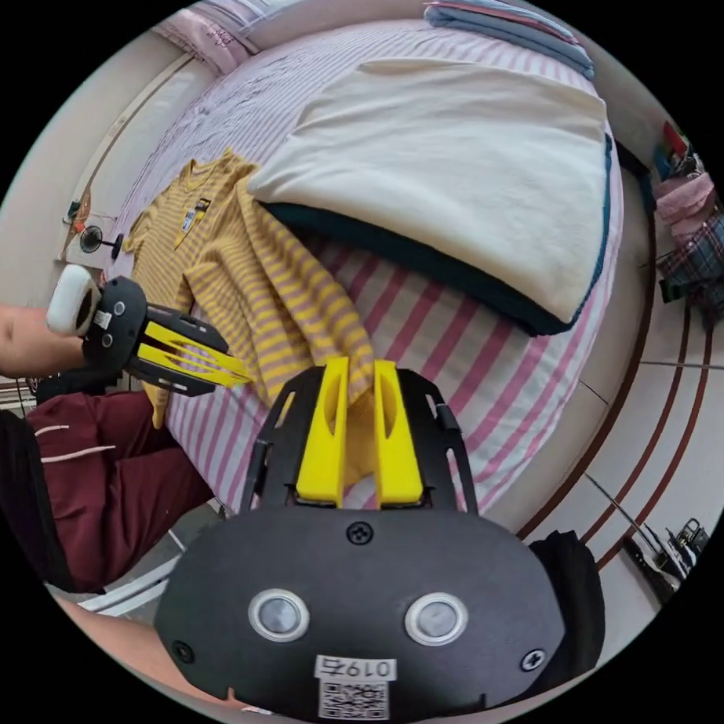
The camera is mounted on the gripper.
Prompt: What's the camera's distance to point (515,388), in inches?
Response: 7.8 inches.

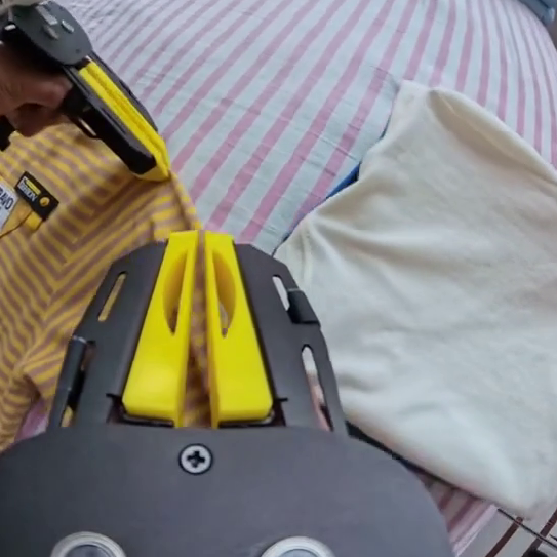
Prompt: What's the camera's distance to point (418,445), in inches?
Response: 7.9 inches.

